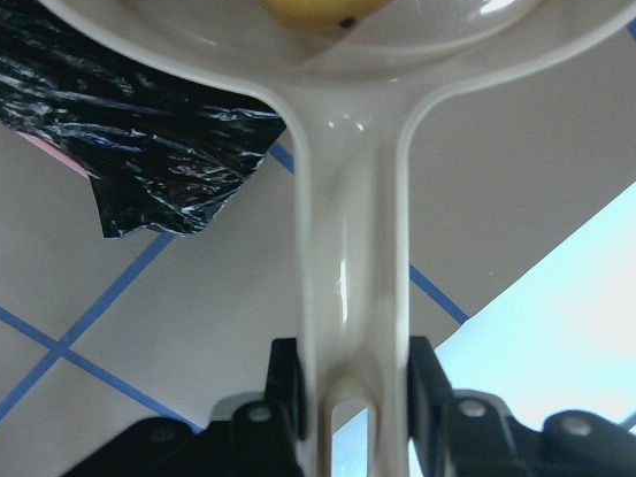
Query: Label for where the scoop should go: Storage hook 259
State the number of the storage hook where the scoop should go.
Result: Hook 259
Query: How far is the surface at (x=508, y=48) from where the picture was taken?
Result: 0.178 m
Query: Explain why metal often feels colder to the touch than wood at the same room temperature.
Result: Metal conducts heat away from the skin faster than wood does.
Query: How far does the camera sit from the beige dustpan at pixel (x=352, y=241)?
Result: 0.147 m
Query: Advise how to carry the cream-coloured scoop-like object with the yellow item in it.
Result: Grip its handle firmly and keep it level so the yellow item doesn't fall out.
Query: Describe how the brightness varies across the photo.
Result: Mostly even, with an overexposed white area at right
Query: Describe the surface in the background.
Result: Tiled, with blue grout lines
